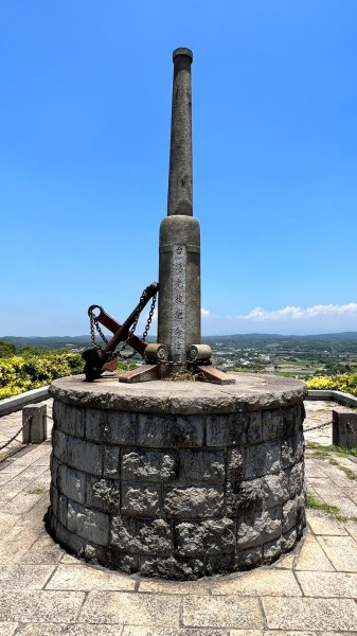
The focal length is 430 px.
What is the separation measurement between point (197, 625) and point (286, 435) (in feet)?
5.87

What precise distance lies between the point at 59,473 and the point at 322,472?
4.33 m

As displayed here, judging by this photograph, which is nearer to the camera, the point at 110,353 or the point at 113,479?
the point at 113,479

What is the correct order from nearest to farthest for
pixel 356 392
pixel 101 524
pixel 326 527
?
pixel 101 524, pixel 326 527, pixel 356 392

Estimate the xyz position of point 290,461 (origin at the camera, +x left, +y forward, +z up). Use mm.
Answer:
(-1104, 4188, -1412)

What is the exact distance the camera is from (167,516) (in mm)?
3658

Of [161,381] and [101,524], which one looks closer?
[101,524]

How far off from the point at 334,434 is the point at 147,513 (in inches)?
230

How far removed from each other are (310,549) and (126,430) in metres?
2.23

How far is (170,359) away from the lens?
555 cm

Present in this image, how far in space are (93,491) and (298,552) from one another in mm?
2077

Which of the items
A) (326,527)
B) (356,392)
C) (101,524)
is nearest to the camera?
(101,524)

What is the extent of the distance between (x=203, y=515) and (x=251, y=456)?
0.66m

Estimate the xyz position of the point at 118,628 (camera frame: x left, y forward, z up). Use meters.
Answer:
(0.42, 2.98, -2.17)

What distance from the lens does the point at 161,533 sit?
3.67 metres

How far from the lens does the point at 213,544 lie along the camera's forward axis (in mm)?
3691

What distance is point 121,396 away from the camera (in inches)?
147

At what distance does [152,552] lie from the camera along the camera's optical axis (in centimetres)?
368

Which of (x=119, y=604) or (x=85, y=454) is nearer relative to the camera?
(x=119, y=604)

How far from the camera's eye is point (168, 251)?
5641 millimetres

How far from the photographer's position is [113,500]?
3.79 metres

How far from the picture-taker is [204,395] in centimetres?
373

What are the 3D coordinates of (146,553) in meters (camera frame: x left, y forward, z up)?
(0.28, 3.69, -2.04)
